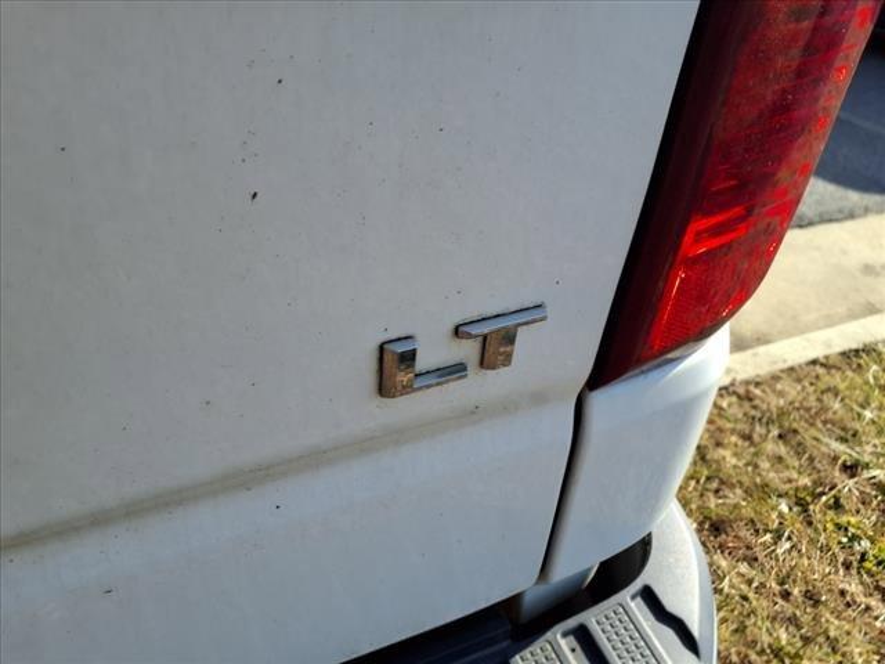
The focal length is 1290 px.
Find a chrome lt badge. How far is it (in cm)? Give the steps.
Pixel: (473, 329)
Endpoints: (380, 381), (546, 317)
Size in pixels = √((546 − 380)² + (381 − 317)²) = 178 px
Real size ≈ 11.5 cm
Distance = focal length × real size ÷ size in pixels = 1290 × 11.5 ÷ 178 = 83.3 cm
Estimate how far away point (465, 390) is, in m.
0.87
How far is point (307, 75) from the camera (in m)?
0.71
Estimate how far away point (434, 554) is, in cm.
94.5
